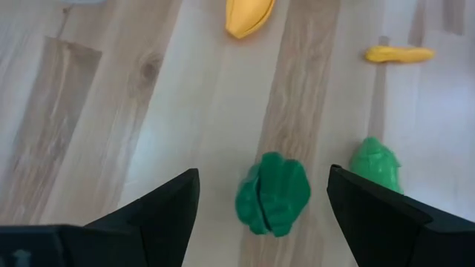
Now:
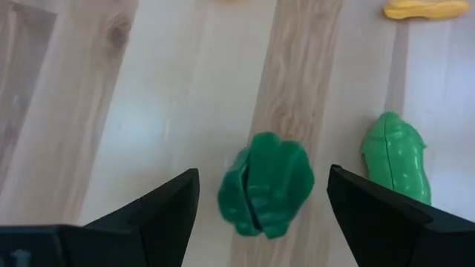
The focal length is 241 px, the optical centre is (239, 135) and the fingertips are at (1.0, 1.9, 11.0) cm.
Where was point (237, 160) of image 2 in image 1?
[249, 173]
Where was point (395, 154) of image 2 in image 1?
[376, 172]
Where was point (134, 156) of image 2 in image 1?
[163, 168]
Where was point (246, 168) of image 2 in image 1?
[258, 179]
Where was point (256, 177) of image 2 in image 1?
[266, 187]
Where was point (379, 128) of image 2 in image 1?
[363, 150]
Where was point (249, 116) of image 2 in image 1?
[257, 138]
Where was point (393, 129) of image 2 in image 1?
[374, 151]
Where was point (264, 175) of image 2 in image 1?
[272, 185]
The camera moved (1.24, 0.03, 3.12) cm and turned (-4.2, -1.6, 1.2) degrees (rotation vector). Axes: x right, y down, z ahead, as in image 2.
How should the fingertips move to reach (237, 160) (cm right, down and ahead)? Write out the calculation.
In image 1: (249, 173)
Lens distortion: small
Corrected for the turn = (249, 173) rotated by (4.2, 1.6, -1.2) degrees = (256, 155)
Disparity in x = 256 - 237 = 19 px
Pixels from centre = 256 - 239 = 17 px
Depth = (focal length × move right - pixels from centre × move ahead) / disparity = (241 × 1.24 - 17 × 3.12) / 19 = (298.84 - 53.04) / 19 = 245.8 / 19 = 12.9 cm
Right of the camera = (x - centre x) × depth / focal length = (237 - 239) × 12.9 / 241 = -0.1 cm
Down from the camera = (y - centre y) × depth / focal length = (160 - 135) × 12.9 / 241 = 1.3 cm
Offset = (right, down, depth) - fingertips = (-0.1, 1.3, 12.9) - (1.0, 1.9, 11.0) = (-1.1, -0.6, 1.9) cm
Between the fingers? no
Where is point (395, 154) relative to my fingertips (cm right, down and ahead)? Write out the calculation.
In image 1: (376, 172)
Lens distortion: small, but there's too little parallax to triangulate reliably
Depth by eye ≈ 13.9 cm
Right of the camera = (x - centre x) × depth / focal length = (395 - 239) × 13.9 / 241 = 9.0 cm
Down from the camera = (y - centre y) × depth / focal length = (154 - 135) × 13.9 / 241 = 1.1 cm
Offset = (right, down, depth) - fingertips = (9.0, 1.1, 13.9) - (1.0, 1.9, 11.0) = (8.0, -0.8, 2.9) cm
Between the fingers? no
